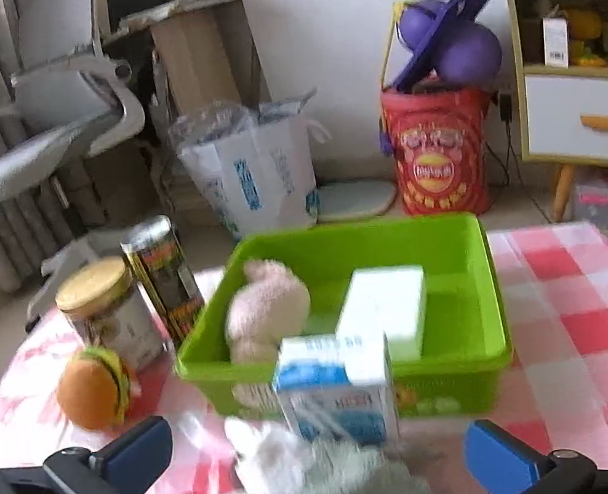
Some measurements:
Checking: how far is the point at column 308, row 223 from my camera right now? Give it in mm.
1314
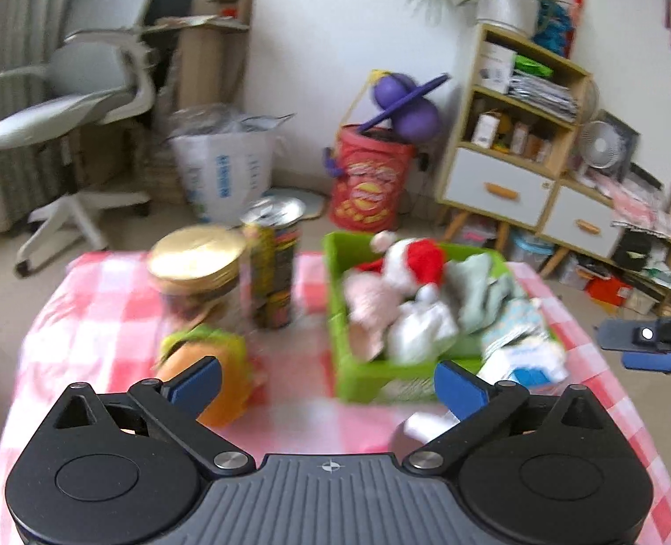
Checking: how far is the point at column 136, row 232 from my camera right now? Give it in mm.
999
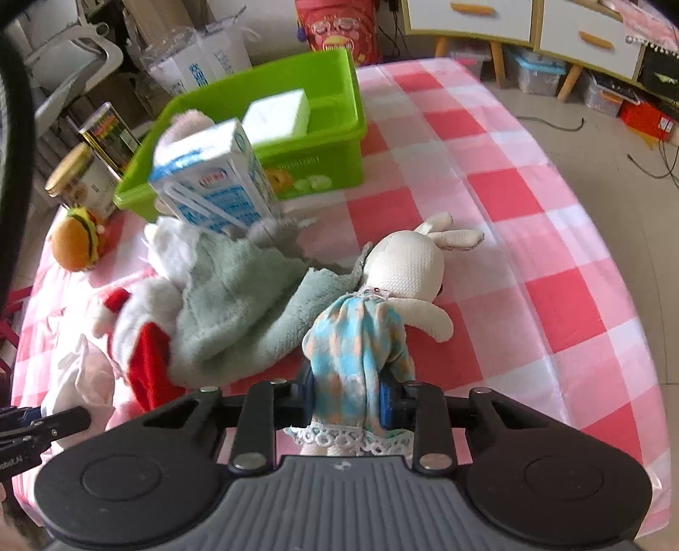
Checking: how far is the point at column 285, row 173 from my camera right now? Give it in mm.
245
